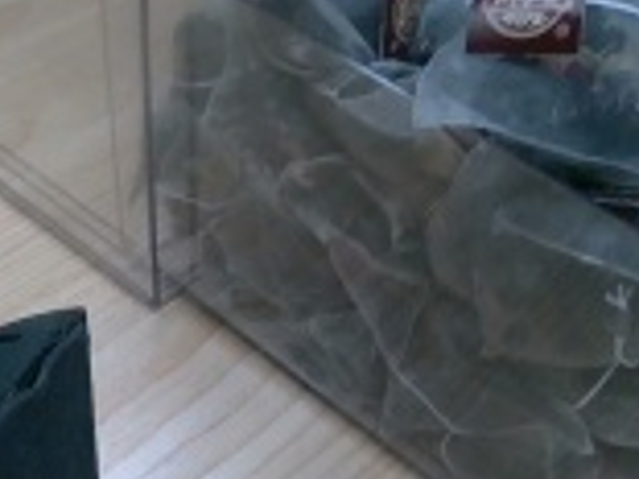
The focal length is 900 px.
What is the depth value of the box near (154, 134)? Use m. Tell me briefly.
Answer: Along the camera's viewing axis, the box near (154, 134) is 0.217 meters out.
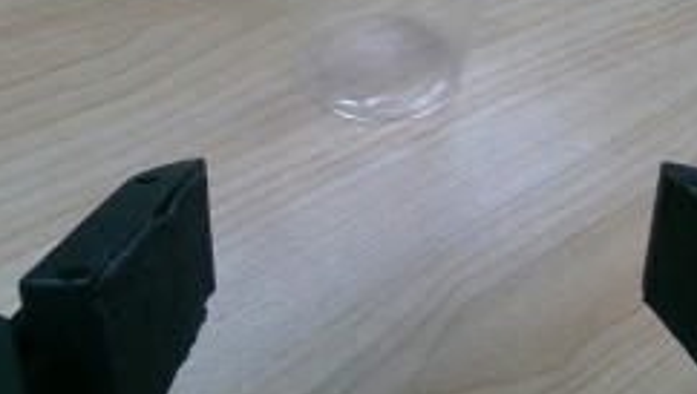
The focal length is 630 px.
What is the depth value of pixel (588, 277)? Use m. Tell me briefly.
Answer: Along the camera's viewing axis, pixel (588, 277) is 0.145 meters out.
